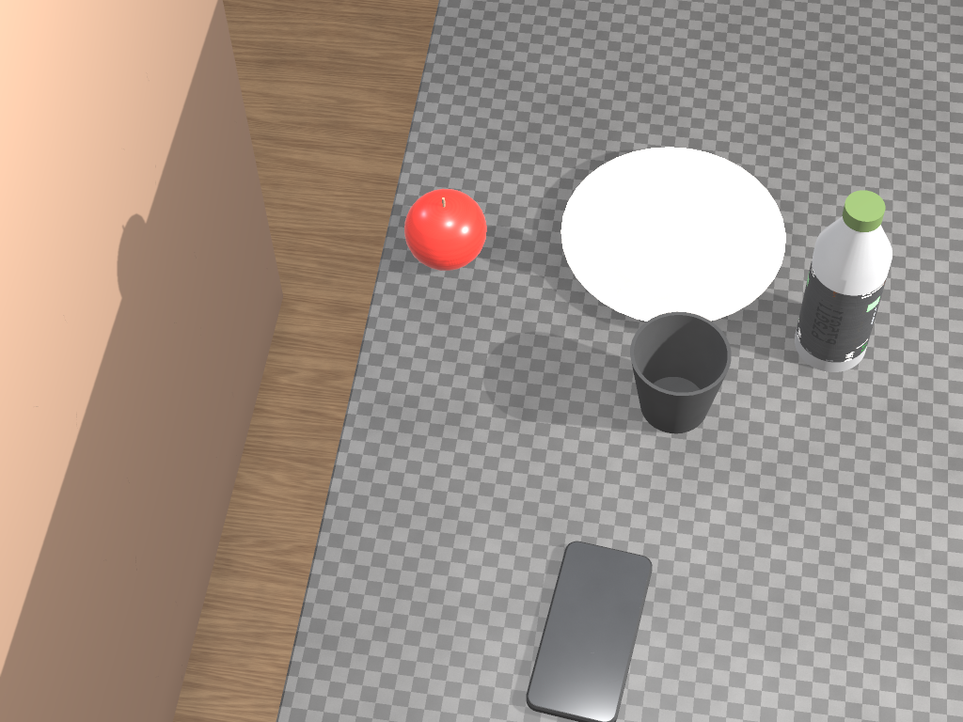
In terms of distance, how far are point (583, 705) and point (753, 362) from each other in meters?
0.339

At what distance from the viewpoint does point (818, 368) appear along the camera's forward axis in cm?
144.5

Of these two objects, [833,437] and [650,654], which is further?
[833,437]

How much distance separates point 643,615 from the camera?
52.32 inches

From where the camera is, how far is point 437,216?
1.465m

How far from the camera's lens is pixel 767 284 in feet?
4.839

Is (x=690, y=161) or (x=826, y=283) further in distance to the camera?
(x=690, y=161)

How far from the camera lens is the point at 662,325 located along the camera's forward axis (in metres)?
1.395

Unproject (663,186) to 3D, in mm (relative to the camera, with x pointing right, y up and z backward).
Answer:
(161, 154, -1549)

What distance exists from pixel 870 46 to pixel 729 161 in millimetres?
210

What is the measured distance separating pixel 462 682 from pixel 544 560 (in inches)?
4.64

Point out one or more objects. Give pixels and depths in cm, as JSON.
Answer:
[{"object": "bottle", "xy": [844, 286], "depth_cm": 134.6}, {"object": "phone", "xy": [590, 634], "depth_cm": 131.3}]

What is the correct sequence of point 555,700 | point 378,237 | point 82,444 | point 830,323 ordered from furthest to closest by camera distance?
point 378,237
point 82,444
point 830,323
point 555,700

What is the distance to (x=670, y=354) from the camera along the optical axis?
4.666 feet

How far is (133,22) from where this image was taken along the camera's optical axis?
1.643 meters

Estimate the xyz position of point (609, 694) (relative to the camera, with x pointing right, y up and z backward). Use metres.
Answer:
(0.094, -0.245, -1.286)

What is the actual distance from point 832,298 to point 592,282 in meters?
0.216

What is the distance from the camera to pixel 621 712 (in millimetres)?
1287
